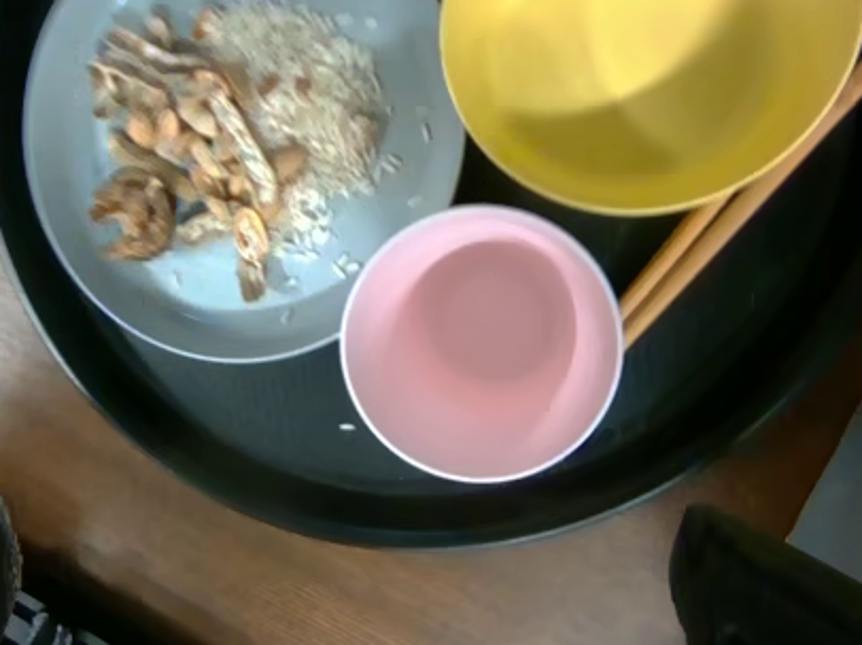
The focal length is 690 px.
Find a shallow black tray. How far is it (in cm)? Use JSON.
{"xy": [234, 423], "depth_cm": 30.0}
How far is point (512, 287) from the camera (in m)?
0.264
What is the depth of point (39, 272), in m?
0.309
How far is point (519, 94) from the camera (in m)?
0.255
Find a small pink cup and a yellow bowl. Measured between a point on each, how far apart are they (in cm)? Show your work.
Small pink cup: pixel (480, 329), depth ≈ 26.8 cm
Yellow bowl: pixel (654, 20), depth ≈ 24.5 cm
Offset in the image plane ≈ 12.7 cm
Depth offset = 26.8 - 24.5 = 2.3 cm
Straight-line distance = √(offset in the image plane² + depth offset²) = √(12.7² + 2.3²) = 12.9 cm
